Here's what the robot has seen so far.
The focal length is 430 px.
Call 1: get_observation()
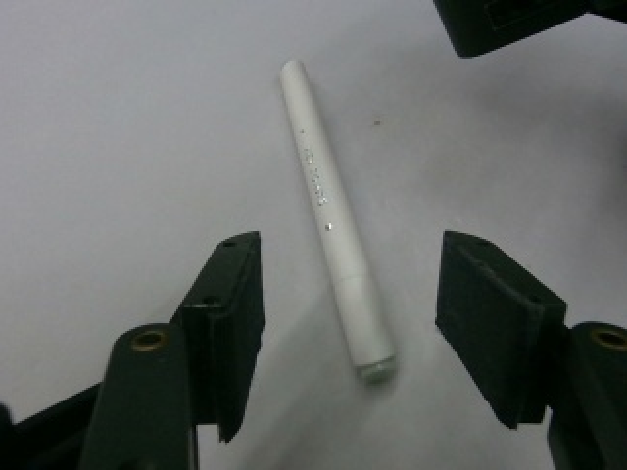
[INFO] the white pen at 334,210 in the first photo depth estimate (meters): 0.154
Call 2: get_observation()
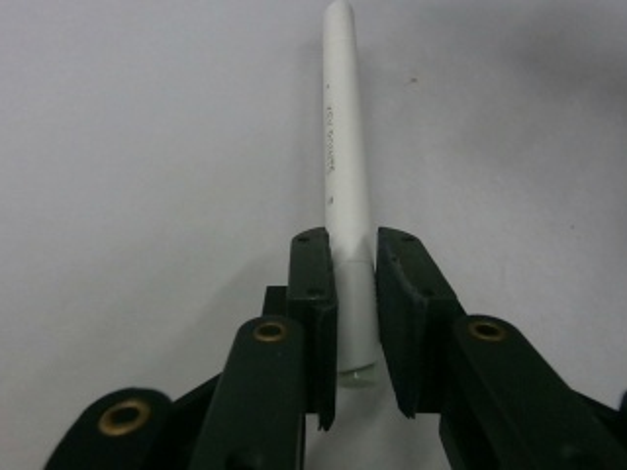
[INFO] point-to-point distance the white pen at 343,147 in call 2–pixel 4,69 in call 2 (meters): 0.159
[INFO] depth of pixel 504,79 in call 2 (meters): 0.191
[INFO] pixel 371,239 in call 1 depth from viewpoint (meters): 0.153
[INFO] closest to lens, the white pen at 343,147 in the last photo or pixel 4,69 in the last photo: white pen at 343,147 in the last photo
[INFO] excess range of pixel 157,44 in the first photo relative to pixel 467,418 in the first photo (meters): 0.112
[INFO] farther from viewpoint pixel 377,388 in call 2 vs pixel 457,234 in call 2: pixel 457,234 in call 2
